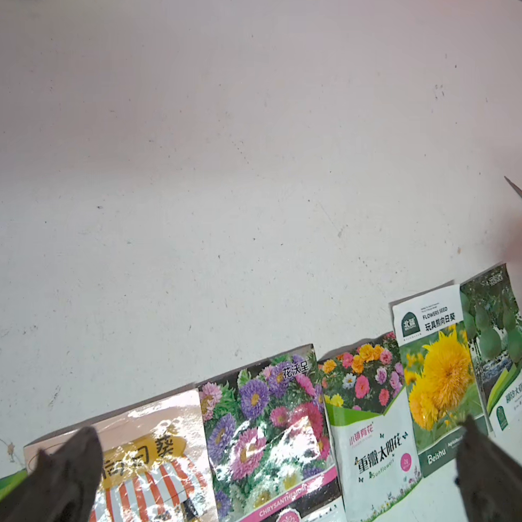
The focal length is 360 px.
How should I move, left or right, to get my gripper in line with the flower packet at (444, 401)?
right
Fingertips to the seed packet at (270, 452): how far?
approx. 0.233 meters
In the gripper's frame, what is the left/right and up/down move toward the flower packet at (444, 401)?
0.193 meters to the right, 0.242 meters down
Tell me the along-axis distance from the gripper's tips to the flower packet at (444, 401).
approx. 0.225 meters
